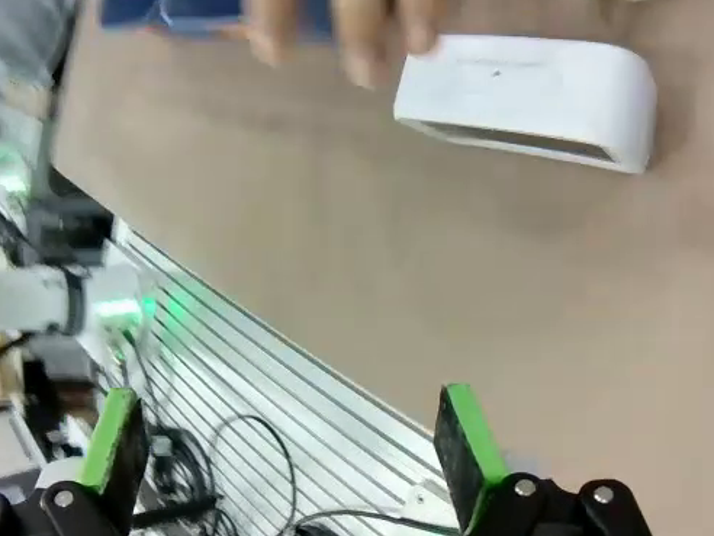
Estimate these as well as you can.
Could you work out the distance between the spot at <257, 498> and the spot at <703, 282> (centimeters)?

68.6 cm

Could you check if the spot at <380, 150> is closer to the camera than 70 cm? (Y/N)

Y

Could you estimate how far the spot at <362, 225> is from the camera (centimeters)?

39.6 cm

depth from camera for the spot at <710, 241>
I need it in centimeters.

23.5 cm

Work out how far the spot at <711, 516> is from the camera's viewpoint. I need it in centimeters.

22.6 cm

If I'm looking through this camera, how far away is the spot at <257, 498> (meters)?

0.733 m

